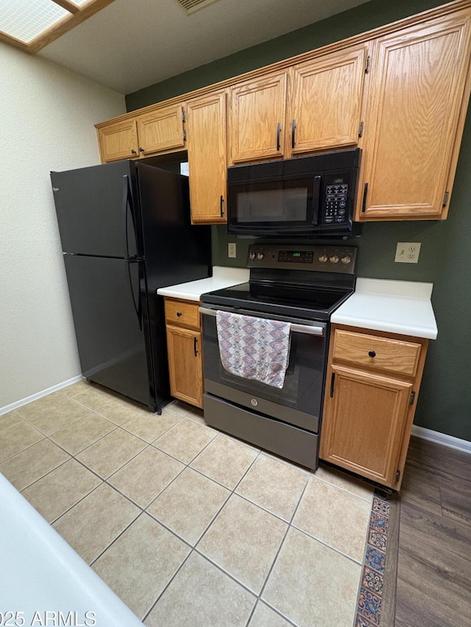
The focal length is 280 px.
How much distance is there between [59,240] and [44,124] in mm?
836

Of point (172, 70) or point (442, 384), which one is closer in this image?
point (442, 384)

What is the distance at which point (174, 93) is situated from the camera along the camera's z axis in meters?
2.25

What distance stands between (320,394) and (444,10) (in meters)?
1.73

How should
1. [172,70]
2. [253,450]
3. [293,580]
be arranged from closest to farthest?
[293,580] → [253,450] → [172,70]

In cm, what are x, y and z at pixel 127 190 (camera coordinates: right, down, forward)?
(-63, -73, 164)

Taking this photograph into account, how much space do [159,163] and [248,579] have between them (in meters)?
2.63

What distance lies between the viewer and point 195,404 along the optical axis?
1.98 m

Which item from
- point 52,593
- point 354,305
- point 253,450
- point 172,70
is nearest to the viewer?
point 52,593

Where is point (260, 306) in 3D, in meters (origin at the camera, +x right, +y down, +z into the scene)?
(0.13, -0.04, 1.45)

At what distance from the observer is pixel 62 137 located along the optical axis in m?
2.16

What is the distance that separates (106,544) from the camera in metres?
1.25

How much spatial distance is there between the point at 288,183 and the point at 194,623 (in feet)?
6.27

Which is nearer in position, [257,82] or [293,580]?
[293,580]

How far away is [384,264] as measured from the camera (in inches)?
66.9

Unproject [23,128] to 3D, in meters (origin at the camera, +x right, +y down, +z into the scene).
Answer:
(-1.48, -1.30, 1.95)

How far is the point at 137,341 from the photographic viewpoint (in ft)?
6.36

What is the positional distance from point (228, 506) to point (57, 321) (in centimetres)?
191

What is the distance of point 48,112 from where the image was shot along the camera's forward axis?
2.07 meters

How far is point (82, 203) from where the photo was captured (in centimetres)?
190

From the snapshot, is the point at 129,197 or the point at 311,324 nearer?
the point at 311,324

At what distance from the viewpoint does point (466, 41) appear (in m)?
1.09

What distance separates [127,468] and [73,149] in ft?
7.82
